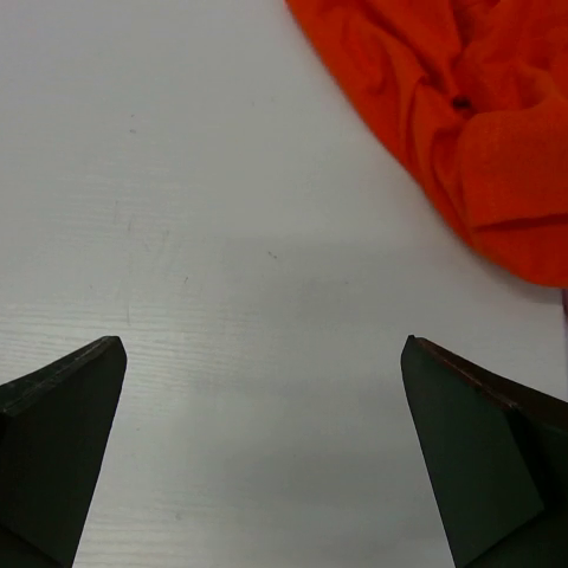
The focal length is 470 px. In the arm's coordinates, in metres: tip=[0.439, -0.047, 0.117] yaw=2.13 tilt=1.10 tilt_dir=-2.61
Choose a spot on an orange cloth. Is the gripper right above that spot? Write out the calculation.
Orange cloth: at (507, 101)
Going straight down, the gripper lands at: (252, 369)
Offset right in the picture ≈ 0.142 m
Offset up in the picture ≈ 0.146 m
Picture right, in the arm's axes = (cos(yaw), sin(yaw)) = (cos(2.13), sin(2.13)) = (-0.531, 0.848)
Picture up, in the arm's axes = (-sin(yaw), cos(yaw)) = (-0.848, -0.531)
Move = offset right × picture right + offset up × picture up = 0.142 × (-0.531, 0.848) + 0.146 × (-0.848, -0.531) = (-0.199, 0.043) m
New position = tip + move = (0.439, -0.047) + (-0.199, 0.043) = (0.240, -0.004) m
Length of the move = √((-0.199)² + 0.043²) = 0.204 m
Lined up (within 0.02 m)? 0.204 ≥ 0.02, so no
